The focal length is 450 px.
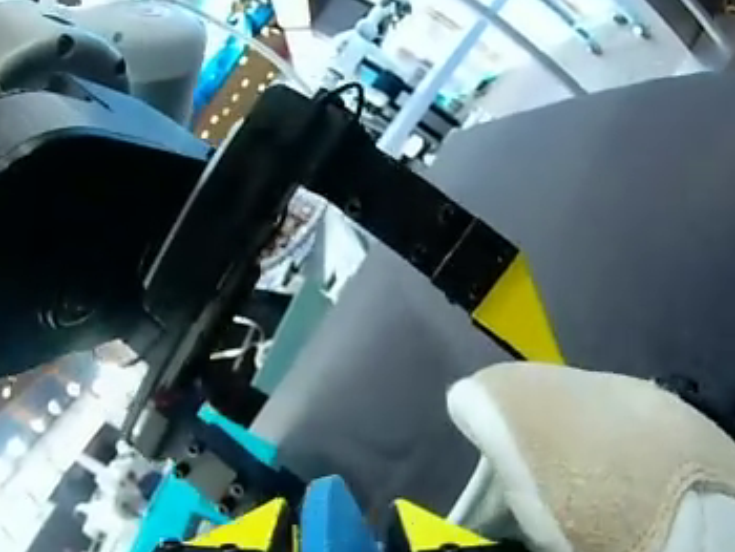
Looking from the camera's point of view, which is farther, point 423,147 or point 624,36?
point 423,147

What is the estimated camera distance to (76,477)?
450.0cm

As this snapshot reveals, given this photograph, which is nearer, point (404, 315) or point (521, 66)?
point (404, 315)

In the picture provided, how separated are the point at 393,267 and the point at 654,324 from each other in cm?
52.3

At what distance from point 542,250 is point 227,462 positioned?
27.5 cm

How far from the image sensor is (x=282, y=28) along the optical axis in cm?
560.2

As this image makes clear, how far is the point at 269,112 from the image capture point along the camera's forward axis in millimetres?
107

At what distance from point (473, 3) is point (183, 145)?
4.722ft

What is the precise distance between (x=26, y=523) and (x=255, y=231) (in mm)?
6306

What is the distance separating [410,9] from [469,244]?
291.4 cm

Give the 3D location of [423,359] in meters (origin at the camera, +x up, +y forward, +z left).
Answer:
(-0.077, 0.404, -0.052)

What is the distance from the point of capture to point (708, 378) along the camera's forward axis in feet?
0.46

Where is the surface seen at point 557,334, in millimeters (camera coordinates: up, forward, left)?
(-33, 253, -116)

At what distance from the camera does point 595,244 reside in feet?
0.88

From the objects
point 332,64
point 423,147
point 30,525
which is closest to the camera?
point 332,64

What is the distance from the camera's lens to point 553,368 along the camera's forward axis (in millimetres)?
73

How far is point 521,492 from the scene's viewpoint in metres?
0.06

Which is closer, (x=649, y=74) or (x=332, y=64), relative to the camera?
(x=649, y=74)

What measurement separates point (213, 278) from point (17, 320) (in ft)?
0.18

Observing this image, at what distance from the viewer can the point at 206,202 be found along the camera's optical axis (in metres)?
0.11

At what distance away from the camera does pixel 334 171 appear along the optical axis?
0.374ft

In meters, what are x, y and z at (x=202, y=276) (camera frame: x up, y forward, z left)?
(0.001, 0.118, 0.046)

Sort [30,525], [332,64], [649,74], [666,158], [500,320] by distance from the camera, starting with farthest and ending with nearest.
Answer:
[30,525], [332,64], [649,74], [666,158], [500,320]
